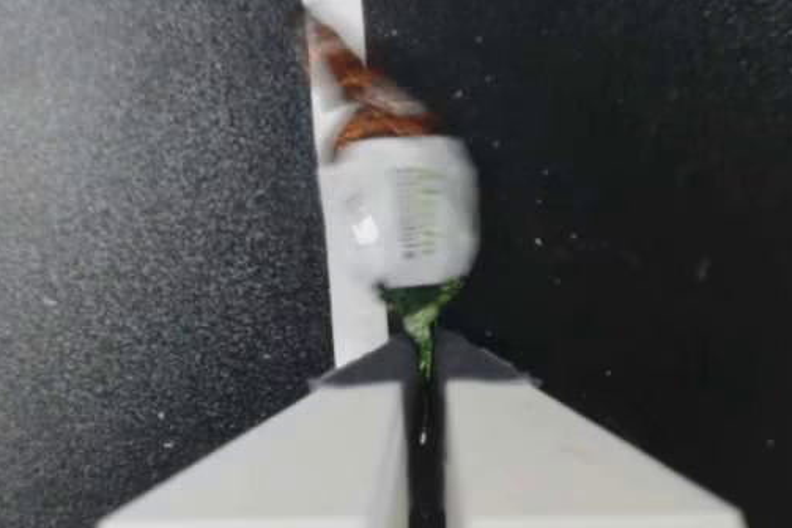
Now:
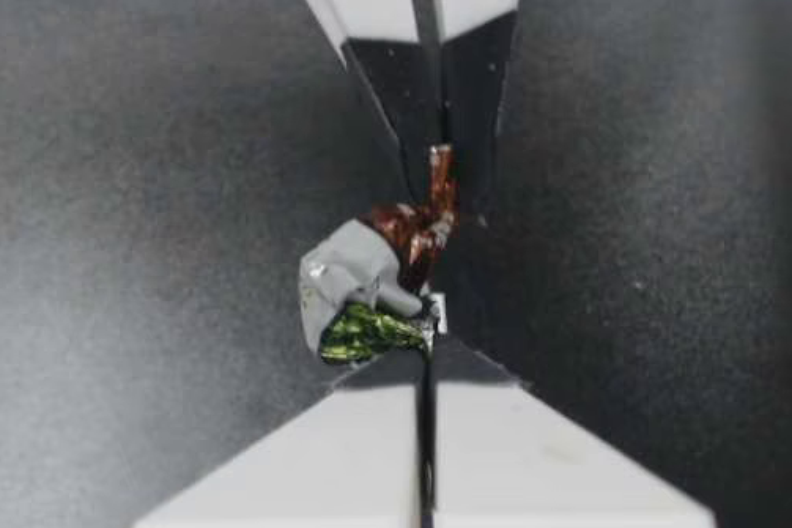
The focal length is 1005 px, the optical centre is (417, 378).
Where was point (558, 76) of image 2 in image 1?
out of view
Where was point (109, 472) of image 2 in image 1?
out of view
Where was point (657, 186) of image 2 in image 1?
out of view
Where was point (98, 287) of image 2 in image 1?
out of view
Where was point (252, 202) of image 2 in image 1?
out of view
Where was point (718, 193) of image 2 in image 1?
out of view
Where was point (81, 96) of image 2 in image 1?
out of view
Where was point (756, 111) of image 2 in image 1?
out of view
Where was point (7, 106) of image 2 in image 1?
out of view
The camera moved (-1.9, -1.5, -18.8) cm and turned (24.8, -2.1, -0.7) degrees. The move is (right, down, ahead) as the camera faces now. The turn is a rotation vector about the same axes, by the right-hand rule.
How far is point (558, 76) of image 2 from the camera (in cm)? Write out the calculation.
Match in image 1: out of view, so can't triangulate
Depth ~ 39.1 cm
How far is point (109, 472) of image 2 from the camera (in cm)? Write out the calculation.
Match in image 1: out of view, so can't triangulate
Depth ~ 35.6 cm
